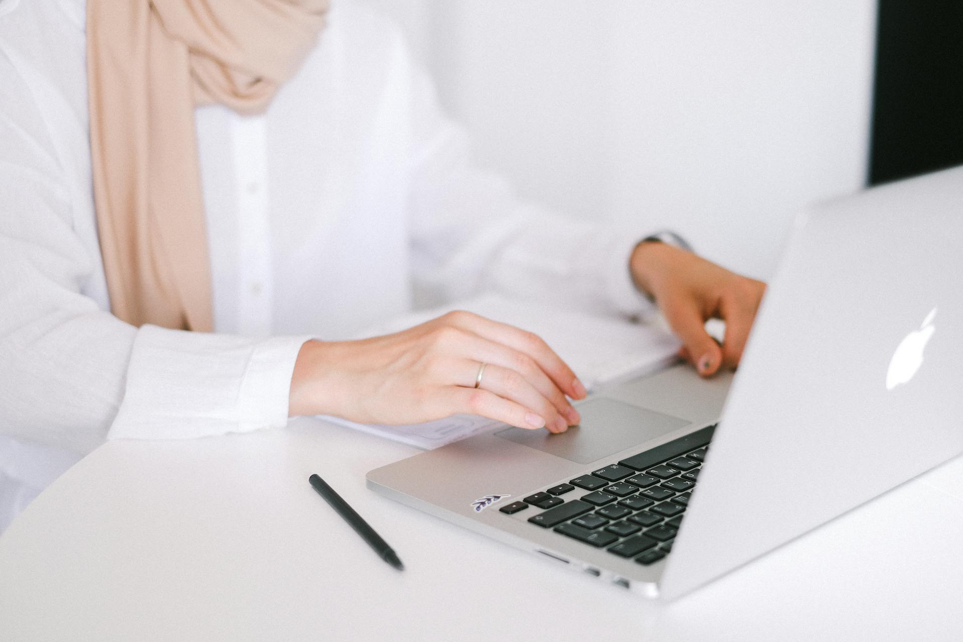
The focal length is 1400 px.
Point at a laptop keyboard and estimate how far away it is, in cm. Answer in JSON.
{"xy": [627, 499], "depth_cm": 91.1}
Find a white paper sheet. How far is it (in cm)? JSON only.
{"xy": [560, 333], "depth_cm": 130.1}
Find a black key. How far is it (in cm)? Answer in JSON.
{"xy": [669, 450], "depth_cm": 99.3}
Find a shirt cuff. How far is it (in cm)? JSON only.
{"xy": [205, 385], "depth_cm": 107.0}
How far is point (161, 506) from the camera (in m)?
0.942
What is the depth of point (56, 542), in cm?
89.8
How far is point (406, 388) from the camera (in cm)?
104.5
